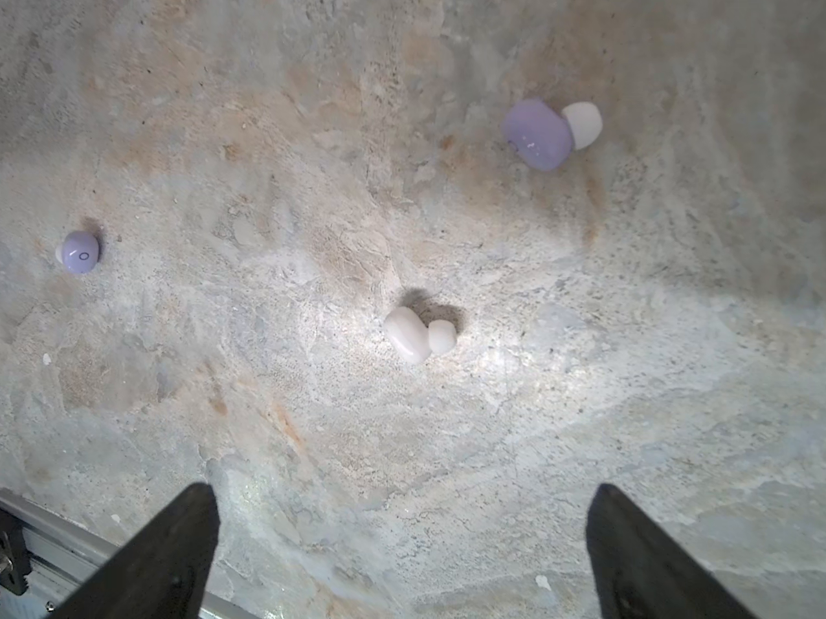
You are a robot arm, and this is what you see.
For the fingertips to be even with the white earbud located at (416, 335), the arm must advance 7.0 cm.
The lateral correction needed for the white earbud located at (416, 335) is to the right.
